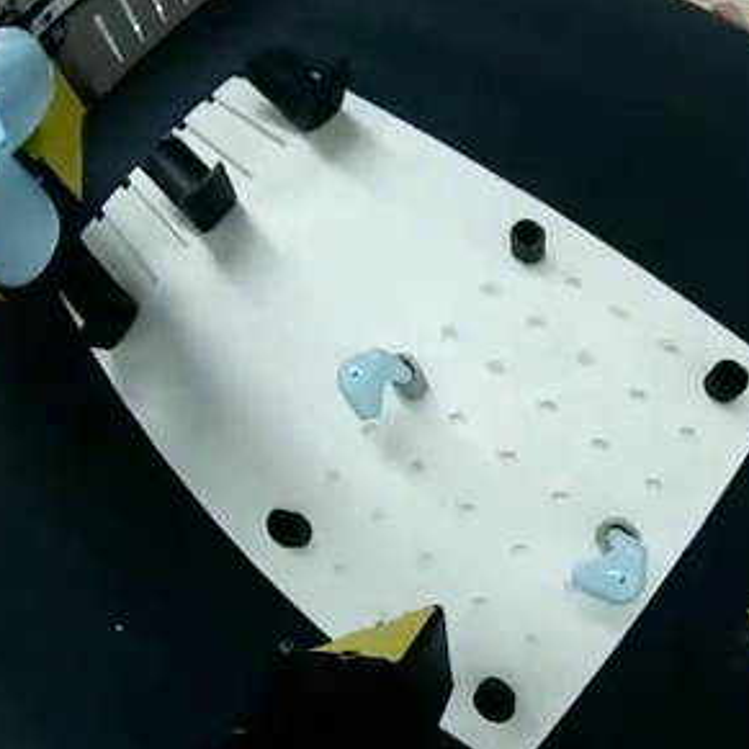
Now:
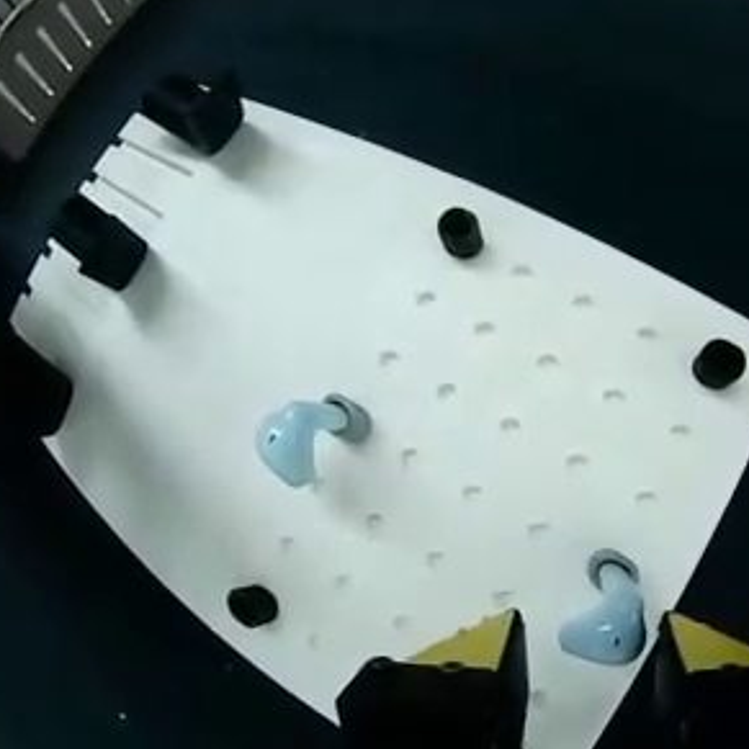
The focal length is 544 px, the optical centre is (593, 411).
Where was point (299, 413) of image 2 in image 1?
[380, 358]
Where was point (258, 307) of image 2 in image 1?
[337, 271]
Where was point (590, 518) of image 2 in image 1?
[604, 494]
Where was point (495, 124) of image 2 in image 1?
[563, 155]
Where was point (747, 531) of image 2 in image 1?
[733, 526]
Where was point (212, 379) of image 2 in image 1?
[283, 325]
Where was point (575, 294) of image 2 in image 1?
[614, 308]
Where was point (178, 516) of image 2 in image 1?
[227, 440]
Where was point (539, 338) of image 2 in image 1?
[581, 338]
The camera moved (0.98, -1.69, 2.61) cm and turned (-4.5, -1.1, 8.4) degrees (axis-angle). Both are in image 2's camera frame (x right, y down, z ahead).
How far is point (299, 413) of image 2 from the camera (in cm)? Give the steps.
In image 1: (380, 358)
Lens distortion: too large to triangulate
Depth ≈ 10.9 cm
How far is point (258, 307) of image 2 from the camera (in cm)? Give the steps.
In image 1: (337, 271)
Lens distortion: too large to triangulate
Depth ≈ 14.3 cm
